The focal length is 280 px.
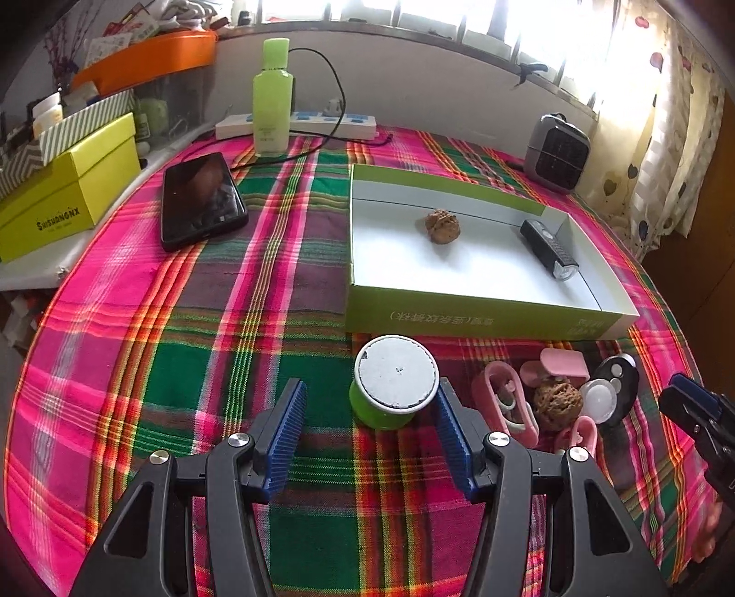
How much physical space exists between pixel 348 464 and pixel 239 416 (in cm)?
5.4

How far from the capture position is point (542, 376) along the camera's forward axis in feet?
0.45

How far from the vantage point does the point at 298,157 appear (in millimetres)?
297

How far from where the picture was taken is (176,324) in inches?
5.47

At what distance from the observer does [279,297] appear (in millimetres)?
161

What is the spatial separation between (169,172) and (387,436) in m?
0.33

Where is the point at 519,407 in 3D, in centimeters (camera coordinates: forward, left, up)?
(12.0, -7.5, -4.7)

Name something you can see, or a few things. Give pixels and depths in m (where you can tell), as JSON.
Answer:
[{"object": "brown wrinkled walnut", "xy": [442, 225], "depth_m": 0.197}, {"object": "yellow-green carton", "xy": [59, 201]}]

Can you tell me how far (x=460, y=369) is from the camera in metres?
0.15

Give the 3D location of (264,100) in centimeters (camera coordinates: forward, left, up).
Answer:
(23.6, 11.5, 23.7)

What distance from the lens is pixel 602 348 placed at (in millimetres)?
172

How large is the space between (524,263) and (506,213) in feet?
0.21

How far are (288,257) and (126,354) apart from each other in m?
0.12

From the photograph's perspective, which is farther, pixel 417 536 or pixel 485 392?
pixel 485 392

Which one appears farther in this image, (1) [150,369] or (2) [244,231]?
(2) [244,231]

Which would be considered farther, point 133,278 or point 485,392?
point 133,278

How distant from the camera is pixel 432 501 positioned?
102 millimetres

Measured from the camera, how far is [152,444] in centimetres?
9.6
